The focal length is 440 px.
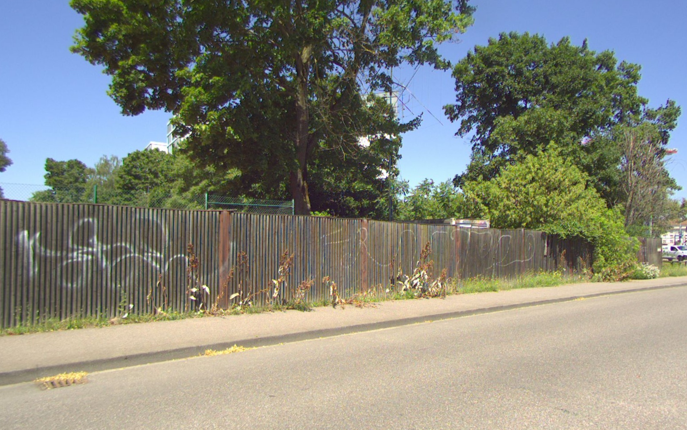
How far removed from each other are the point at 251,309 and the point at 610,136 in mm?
29172

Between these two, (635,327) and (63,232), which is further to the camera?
(635,327)

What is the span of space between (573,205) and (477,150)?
8.74 metres

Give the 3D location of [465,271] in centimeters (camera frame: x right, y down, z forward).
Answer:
(398, 180, 1467)

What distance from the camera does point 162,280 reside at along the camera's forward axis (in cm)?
832

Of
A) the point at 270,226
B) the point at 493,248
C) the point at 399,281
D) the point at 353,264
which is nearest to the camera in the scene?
the point at 270,226

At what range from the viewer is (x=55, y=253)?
7.19 meters

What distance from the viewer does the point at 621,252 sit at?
2074 cm

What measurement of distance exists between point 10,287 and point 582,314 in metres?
11.4

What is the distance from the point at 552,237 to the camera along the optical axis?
18422mm

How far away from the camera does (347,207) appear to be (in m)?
34.9

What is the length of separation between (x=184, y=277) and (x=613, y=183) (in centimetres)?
2681

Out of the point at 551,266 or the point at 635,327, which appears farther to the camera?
the point at 551,266

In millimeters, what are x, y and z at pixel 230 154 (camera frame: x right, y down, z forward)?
(-4390, -2235, 16876)

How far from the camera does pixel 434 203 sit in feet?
105

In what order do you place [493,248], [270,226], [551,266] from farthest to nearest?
[551,266] > [493,248] > [270,226]

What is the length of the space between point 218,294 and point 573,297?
10323mm

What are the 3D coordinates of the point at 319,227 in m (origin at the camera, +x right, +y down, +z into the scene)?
(-0.62, 0.29, 10.83)

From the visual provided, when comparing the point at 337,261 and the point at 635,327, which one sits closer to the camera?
the point at 635,327

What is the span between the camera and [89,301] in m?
7.47

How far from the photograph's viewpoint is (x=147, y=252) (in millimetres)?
8151

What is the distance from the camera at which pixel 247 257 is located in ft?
31.2

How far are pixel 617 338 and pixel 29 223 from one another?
9912 mm
